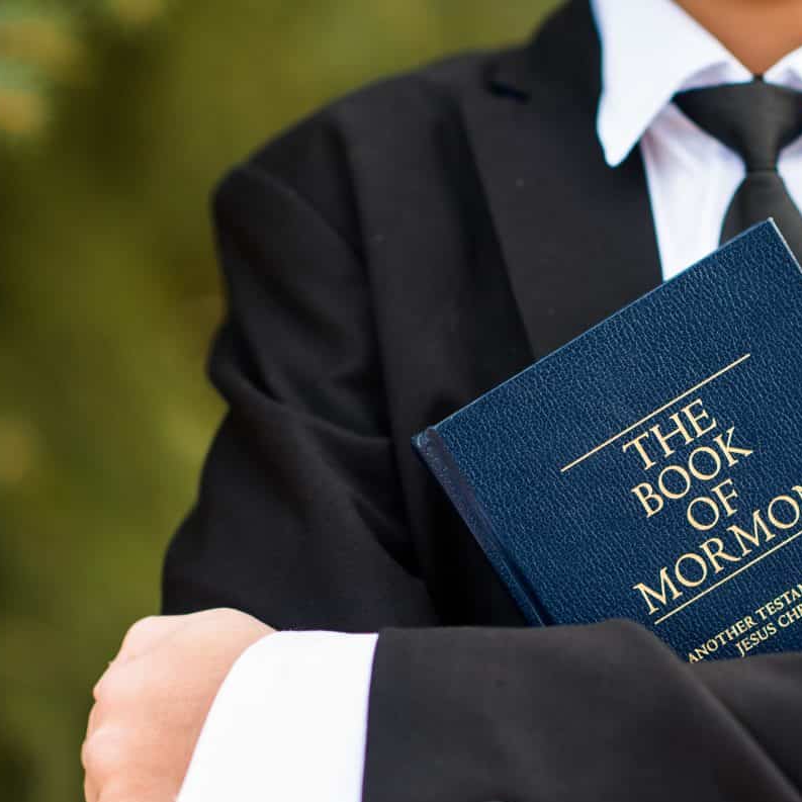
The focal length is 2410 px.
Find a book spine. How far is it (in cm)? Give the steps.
Position in the image: (477, 521)
Endpoints: (423, 431), (541, 624)
Size in pixels = sqrt((541 - 423)^2 + (624 - 431)^2) = 226 px
True size ≈ 7.3 cm
Distance from the camera = focal length * true size / size in pixels = 2410 * 7.3 / 226 = 77.8 cm
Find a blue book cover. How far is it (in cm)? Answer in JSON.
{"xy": [711, 476], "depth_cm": 78.3}
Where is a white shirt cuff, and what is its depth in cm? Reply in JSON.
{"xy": [283, 775], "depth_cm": 72.4}
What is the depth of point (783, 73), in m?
0.866
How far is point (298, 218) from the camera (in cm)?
88.6
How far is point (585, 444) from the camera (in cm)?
78.0
